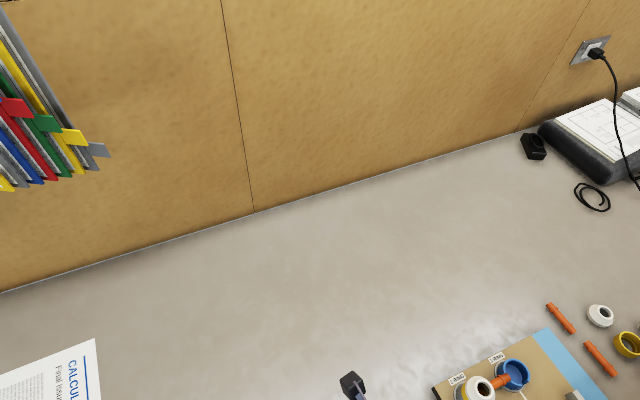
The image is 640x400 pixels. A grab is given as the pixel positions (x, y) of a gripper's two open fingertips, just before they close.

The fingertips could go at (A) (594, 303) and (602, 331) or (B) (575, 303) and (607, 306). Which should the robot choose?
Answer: A

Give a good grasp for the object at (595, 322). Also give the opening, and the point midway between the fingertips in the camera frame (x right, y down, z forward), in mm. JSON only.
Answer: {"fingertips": [[584, 303], [611, 331]], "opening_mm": 72, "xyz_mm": [631, 266, 838]}

